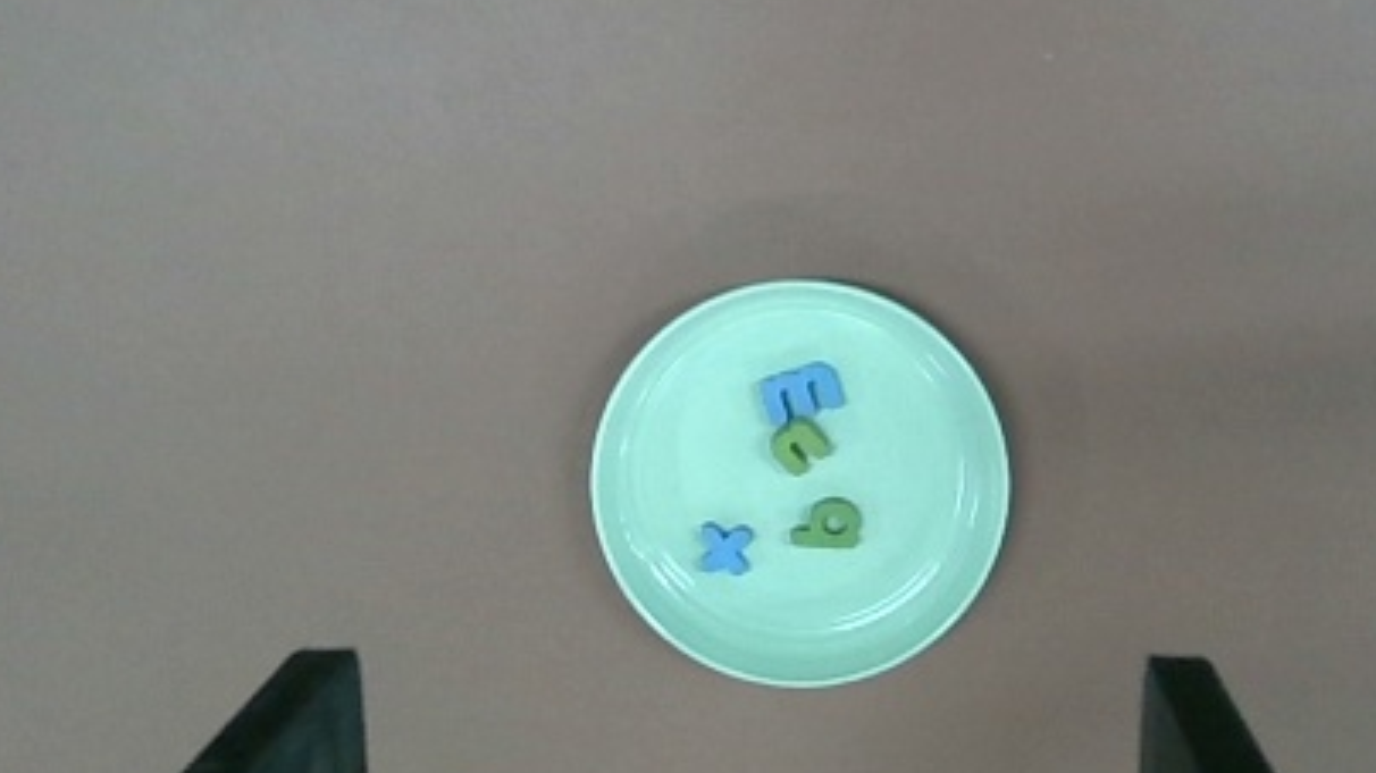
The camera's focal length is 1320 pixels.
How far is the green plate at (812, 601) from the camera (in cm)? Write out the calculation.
True size ≈ 19.8 cm
Edge pixels: (594, 485), (1006, 485)
Apparent size = 1006 − 594 = 412 px
Depth = focal length × true size ÷ apparent size = 1320 × 19.8 ÷ 412 = 63.4 cm
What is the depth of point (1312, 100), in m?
0.637
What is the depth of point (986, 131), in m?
0.639
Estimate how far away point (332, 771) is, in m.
0.143
